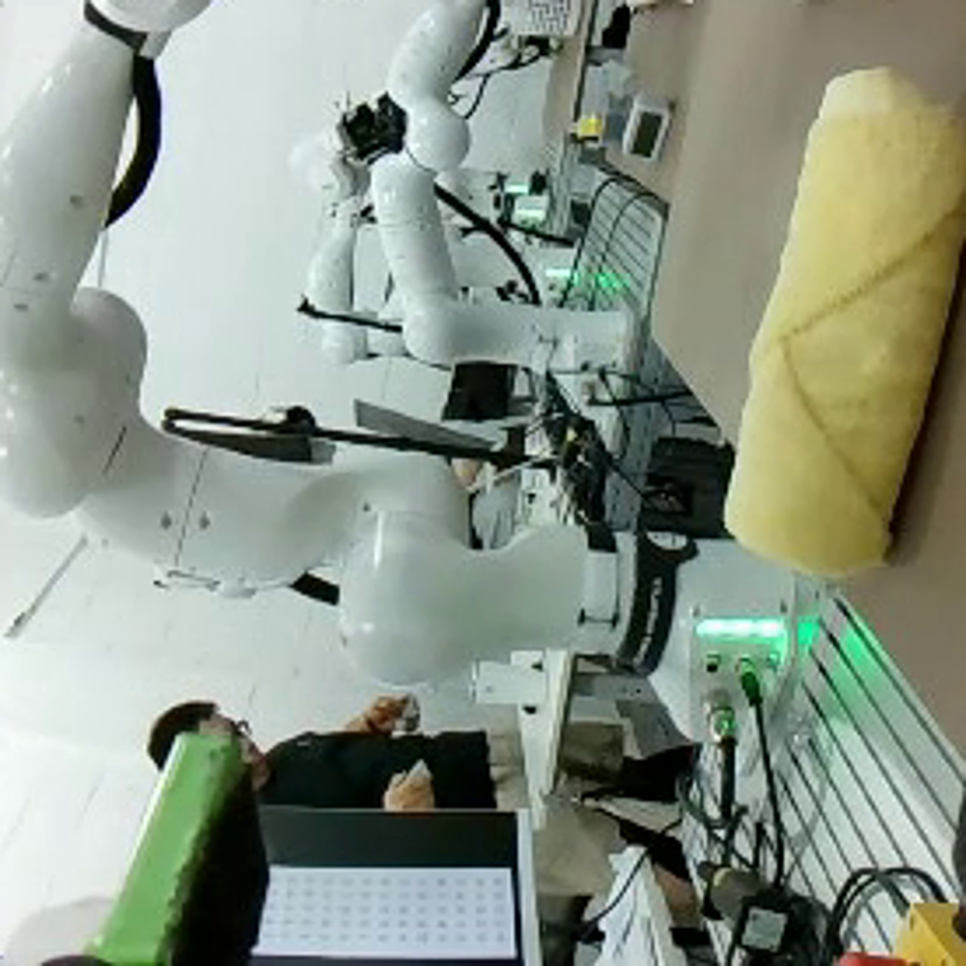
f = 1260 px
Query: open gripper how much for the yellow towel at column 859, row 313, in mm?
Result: 81 mm
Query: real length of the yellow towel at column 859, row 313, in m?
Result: 0.227 m
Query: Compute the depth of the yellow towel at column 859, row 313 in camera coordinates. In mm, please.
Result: 545 mm
